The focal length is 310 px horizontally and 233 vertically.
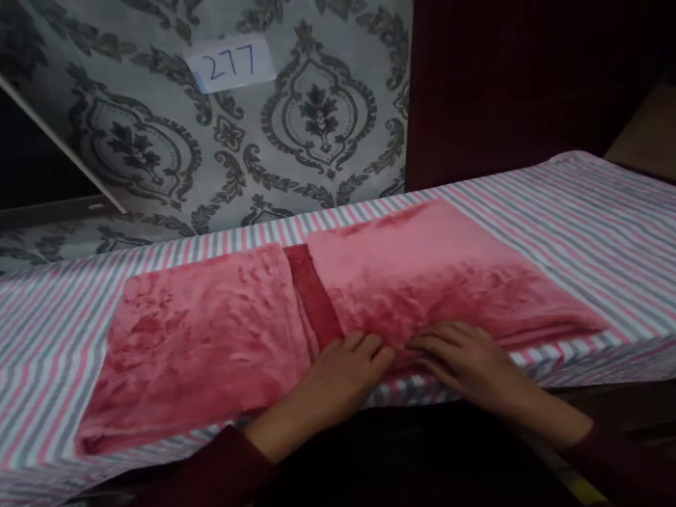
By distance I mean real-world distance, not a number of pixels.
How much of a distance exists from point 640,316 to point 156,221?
2.838 feet

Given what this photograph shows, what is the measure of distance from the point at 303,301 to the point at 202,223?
425 millimetres

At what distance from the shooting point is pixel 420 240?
0.508m

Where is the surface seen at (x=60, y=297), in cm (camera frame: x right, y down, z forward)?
(-53.9, 11.3, 56.8)

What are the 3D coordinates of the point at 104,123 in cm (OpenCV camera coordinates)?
(-39.3, -28.3, 54.1)

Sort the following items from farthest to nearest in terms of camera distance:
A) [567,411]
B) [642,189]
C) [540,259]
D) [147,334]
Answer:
[642,189] → [540,259] → [147,334] → [567,411]

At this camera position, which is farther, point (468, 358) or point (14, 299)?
point (14, 299)

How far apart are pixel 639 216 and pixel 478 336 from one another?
495mm

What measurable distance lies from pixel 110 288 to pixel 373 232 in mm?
521

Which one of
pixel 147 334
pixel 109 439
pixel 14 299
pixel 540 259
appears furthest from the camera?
pixel 14 299

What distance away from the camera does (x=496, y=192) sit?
708 millimetres

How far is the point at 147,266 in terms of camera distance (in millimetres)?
623

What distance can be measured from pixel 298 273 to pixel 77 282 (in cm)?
47.8

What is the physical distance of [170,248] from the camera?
66.6 cm

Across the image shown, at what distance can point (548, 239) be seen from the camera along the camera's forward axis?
55.1 centimetres

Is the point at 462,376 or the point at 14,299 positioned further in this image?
the point at 14,299

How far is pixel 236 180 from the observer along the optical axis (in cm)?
67.4

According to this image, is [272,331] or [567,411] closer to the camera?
[567,411]

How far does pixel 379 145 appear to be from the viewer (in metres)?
0.694

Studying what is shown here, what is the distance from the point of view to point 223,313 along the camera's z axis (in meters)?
0.436

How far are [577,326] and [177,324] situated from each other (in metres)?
0.513

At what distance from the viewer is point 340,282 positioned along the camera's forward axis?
0.451m

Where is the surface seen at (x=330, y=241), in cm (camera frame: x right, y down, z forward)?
(-1.4, -2.7, 55.1)
